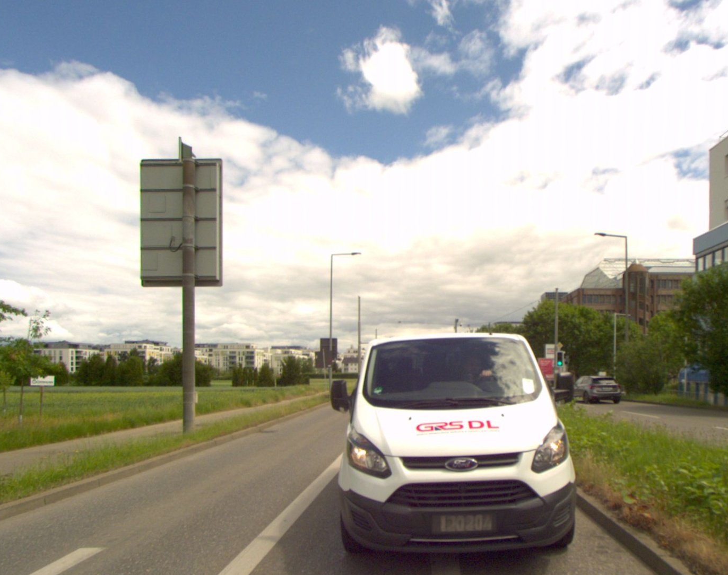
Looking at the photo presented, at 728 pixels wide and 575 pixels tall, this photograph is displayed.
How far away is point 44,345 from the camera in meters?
21.1

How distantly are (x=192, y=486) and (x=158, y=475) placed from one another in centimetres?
139

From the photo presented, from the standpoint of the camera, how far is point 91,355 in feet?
248

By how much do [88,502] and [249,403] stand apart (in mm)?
29249

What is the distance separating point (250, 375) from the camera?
8114cm

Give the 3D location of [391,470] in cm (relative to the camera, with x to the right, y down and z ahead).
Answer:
(20, 126, 319)

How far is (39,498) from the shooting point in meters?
6.60

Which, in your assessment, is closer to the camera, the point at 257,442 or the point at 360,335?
the point at 257,442

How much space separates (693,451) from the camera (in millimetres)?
6122

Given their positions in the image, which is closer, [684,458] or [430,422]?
[430,422]

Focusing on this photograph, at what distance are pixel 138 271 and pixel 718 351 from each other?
776 inches

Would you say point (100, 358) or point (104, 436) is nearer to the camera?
point (104, 436)

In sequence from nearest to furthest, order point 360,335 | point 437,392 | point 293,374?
1. point 437,392
2. point 360,335
3. point 293,374

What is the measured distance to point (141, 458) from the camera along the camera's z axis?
9.29 meters

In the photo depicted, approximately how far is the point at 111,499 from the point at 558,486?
643 centimetres

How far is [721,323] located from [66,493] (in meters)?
20.3

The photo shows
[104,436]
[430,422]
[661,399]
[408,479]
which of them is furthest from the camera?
[661,399]

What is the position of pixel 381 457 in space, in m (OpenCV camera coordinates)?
(0.13, 1.23, 3.37)

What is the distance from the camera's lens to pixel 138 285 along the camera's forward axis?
14.2 meters

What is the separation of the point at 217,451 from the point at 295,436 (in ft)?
8.89

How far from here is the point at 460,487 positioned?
302 centimetres

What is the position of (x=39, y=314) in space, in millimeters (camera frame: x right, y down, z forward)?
(-12932, 1315, 21423)

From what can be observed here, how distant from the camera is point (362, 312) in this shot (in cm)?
5929
